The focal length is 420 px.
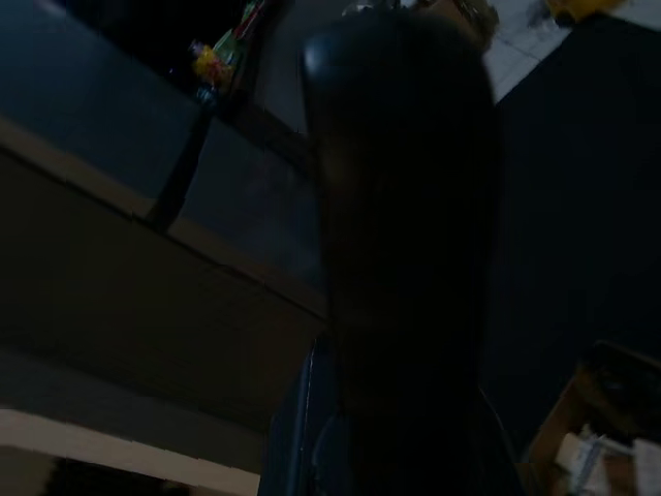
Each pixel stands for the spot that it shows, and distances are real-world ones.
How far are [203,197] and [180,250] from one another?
0.123 meters

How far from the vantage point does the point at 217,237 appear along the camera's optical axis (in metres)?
0.805

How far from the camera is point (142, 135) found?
86.0cm

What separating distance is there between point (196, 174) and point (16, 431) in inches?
25.38

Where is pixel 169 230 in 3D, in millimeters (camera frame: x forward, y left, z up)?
(789, 311, 30)

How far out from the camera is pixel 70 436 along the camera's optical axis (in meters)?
0.886

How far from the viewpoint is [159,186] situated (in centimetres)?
79.7

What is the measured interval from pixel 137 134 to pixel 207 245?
0.280 meters

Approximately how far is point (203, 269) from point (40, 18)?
66.6cm

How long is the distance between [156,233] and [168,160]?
0.176 metres

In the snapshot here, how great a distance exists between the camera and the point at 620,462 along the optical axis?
2.092 ft

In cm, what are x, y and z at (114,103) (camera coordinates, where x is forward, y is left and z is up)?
(86.9, 46.0, 29.8)

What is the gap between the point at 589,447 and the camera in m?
0.676

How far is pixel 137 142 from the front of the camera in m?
0.841

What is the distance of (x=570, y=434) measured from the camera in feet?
2.385

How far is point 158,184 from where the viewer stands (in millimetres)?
799

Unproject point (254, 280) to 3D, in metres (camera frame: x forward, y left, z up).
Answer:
(0.853, 0.163, -0.068)

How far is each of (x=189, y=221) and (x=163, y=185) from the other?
0.093 metres
